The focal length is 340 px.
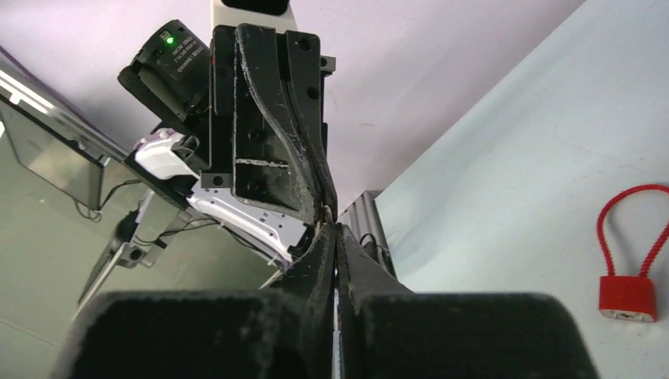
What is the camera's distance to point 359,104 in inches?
29.59

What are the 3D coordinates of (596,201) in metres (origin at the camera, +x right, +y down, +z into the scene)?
(0.275, 0.011, 0.355)

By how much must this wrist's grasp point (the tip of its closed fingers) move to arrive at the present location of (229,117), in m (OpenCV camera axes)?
(-0.064, -0.061, 0.053)

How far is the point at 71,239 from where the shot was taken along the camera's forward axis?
41.71 inches

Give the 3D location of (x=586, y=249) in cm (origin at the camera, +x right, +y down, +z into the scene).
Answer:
(24.7, 5.8, 33.3)

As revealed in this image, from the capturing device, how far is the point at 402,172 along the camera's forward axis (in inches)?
32.77

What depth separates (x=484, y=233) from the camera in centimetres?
45.2

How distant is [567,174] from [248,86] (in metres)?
0.40

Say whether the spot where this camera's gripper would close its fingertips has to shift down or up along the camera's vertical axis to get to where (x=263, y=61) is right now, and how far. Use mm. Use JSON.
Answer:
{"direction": "up", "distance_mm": 87}

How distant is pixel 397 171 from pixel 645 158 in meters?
0.52

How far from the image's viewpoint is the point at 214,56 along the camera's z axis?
0.19 m

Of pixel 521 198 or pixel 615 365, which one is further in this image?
pixel 521 198

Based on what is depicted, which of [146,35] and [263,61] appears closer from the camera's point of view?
[263,61]

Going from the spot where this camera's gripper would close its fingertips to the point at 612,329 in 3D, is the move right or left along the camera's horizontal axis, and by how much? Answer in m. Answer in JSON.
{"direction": "right", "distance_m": 0.227}

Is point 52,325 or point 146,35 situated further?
point 52,325

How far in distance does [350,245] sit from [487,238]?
15.22 inches

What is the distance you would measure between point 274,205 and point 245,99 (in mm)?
66

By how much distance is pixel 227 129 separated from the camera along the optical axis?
207 mm

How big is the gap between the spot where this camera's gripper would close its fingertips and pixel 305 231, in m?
0.37

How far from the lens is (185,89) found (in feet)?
0.83

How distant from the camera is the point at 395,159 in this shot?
0.81 meters

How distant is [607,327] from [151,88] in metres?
0.41

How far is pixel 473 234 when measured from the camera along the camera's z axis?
1.530 feet

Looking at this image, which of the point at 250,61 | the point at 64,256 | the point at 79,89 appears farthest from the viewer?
the point at 64,256

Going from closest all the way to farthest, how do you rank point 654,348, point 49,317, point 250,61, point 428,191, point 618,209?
point 250,61, point 654,348, point 618,209, point 428,191, point 49,317

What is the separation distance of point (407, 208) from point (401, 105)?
9.81 inches

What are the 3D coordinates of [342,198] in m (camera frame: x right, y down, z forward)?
(0.014, 0.019, 0.865)
